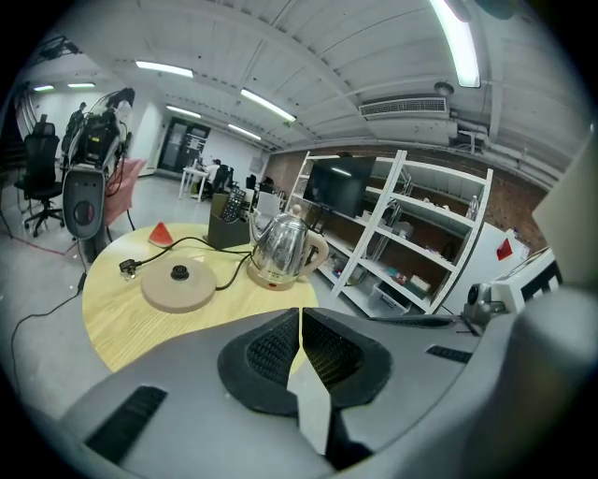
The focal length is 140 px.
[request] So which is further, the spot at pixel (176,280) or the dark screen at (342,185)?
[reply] The dark screen at (342,185)
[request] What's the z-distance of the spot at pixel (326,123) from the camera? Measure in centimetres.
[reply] 278.6cm
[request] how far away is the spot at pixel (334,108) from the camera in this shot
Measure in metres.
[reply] 2.155m
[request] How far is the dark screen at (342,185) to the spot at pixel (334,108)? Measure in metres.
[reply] 1.973m
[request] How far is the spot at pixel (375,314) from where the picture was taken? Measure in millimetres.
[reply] 1298mm
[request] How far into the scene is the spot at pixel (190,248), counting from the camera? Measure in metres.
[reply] 0.354m
